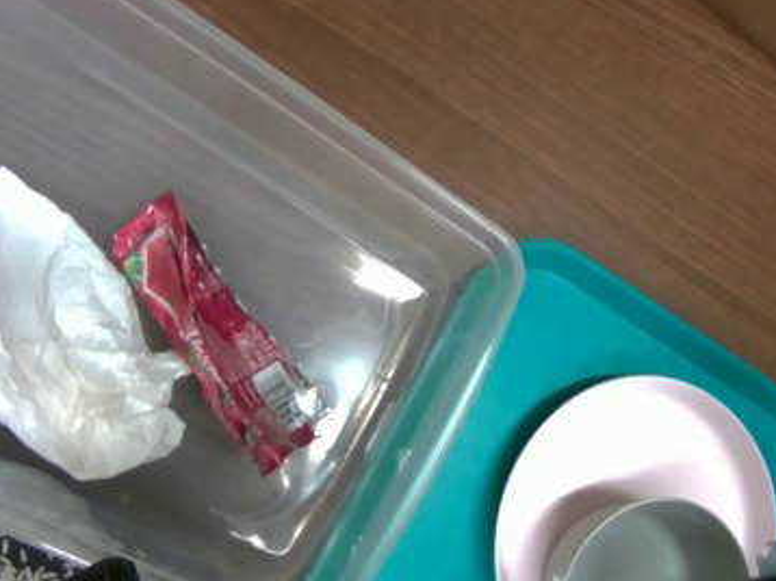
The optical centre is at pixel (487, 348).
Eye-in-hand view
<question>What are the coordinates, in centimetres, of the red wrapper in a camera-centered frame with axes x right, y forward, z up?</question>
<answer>(-9.9, 32.0, -2.7)</answer>
